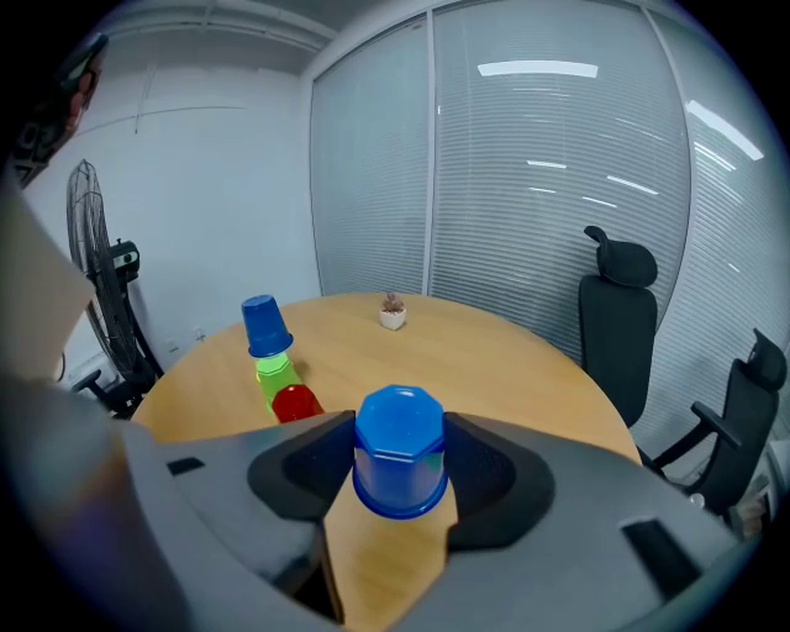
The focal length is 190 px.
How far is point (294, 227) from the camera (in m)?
1.352
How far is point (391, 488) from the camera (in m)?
0.081
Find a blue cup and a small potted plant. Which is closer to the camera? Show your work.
Blue cup: pixel (267, 335), depth ≈ 23.5 cm
Small potted plant: pixel (393, 310), depth ≈ 46.4 cm
Compare the depths: 23.5 < 46.4
Closer to the camera: blue cup
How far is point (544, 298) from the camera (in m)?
0.648
